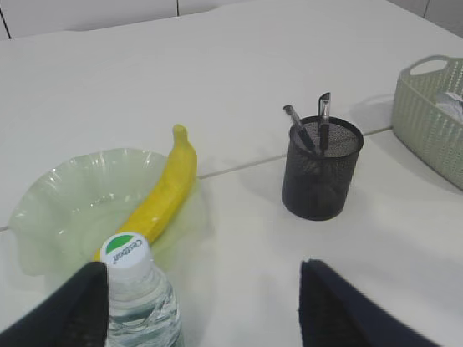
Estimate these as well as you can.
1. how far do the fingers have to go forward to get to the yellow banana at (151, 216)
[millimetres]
324 mm
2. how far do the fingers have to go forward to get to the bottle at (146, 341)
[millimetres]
138 mm
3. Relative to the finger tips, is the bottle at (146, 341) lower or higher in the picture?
Lower
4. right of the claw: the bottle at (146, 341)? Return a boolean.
False
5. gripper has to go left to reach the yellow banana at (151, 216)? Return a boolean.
True
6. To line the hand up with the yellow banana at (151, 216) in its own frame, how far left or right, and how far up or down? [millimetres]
56 mm to the left; 134 mm down
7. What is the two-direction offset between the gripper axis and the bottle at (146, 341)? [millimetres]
39 mm to the left; 144 mm down
